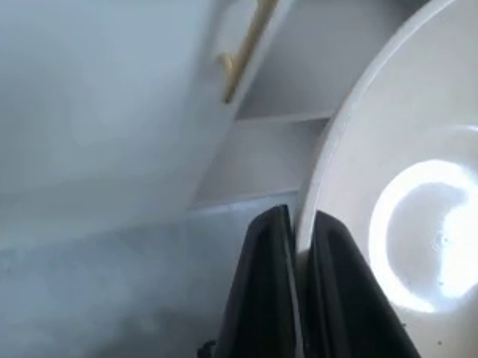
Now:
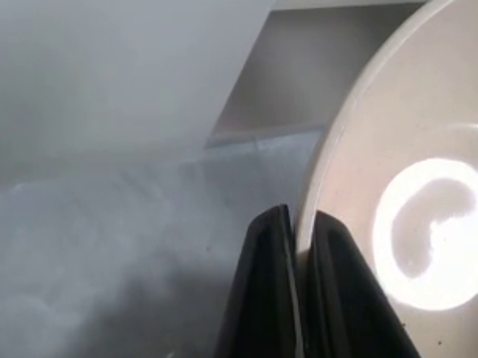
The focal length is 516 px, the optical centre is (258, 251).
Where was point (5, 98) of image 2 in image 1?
[36, 190]
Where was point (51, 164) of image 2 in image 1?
[63, 229]
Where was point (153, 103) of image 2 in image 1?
[143, 187]
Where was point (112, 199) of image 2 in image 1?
[111, 252]
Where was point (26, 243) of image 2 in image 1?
[39, 289]
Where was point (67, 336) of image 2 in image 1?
out of view
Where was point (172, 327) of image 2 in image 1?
out of view
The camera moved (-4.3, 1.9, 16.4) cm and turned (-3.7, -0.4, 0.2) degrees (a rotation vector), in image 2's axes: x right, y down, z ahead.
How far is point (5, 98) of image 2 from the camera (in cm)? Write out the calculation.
Match in image 1: (36, 190)
Lens distortion: small
Without the rotation = (36, 190) rotated by (3.7, 0.4, -0.2) degrees = (38, 157)
Disparity in y = 157 - 98 = 59 px
Pixels from centre = 157 - 251 = -94 px
Depth = (focal length * move down - pixels from centre * move ahead) / disparity = (516 * 1.9 - (-94) * 16.4) / 59 = (980.4 - (-1541.6)) / 59 = 2522 / 59 = 42.7 cm
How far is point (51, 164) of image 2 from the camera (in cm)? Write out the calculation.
Match in image 1: (63, 229)
Lens distortion: small
Without the rotation = (63, 229) rotated by (3.7, 0.4, -0.2) degrees = (66, 196)
Disparity in y = 196 - 164 = 32 px
Pixels from centre = 196 - 251 = -55 px
Depth = (focal length * move down - pixels from centre * move ahead) / disparity = (516 * 1.9 - (-55) * 16.4) / 32 = (980.4 - (-902)) / 32 = 1882.4 / 32 = 58.8 cm
